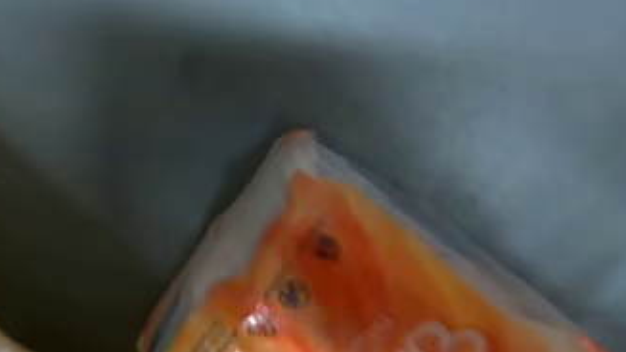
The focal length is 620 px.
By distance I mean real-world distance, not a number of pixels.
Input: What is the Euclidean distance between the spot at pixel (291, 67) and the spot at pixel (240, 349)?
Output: 4.8 centimetres
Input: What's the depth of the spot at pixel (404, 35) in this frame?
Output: 11.1 centimetres
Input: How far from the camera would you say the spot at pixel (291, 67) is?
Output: 10.8 centimetres
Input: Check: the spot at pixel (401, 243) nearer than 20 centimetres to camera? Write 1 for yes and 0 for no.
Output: 1
